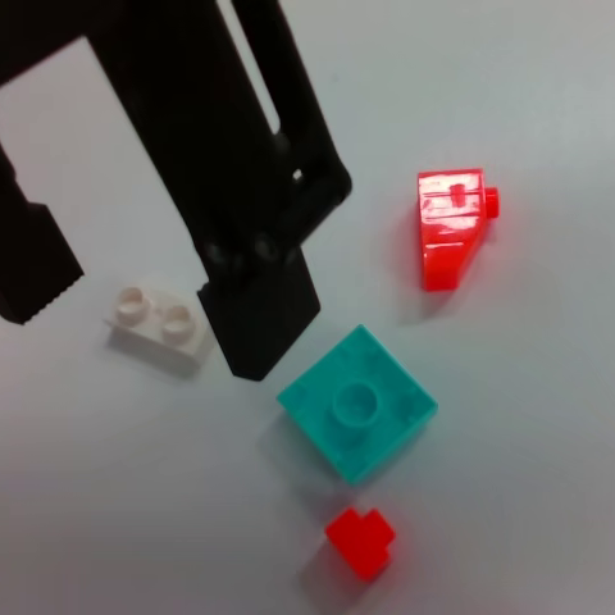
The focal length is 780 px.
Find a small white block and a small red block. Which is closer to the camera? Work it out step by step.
Small white block: pixel (162, 317), depth: about 23.6 cm
Small red block: pixel (360, 538), depth: about 19.5 cm
Compare the depths: 19.5 < 23.6
Answer: small red block
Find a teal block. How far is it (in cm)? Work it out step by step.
Pixel: (358, 404)
Edges: (321, 360), (398, 449)
Size in the image = sqrt((398 - 321)^2 + (449 - 360)^2) = 118 px
Actual size: about 3.2 cm
Depth = focal length * actual size / size in the image = 780 * 3.2 / 118 = 21.2 cm
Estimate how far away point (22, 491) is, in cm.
22.6
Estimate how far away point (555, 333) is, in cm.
22.2
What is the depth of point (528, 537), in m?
0.204
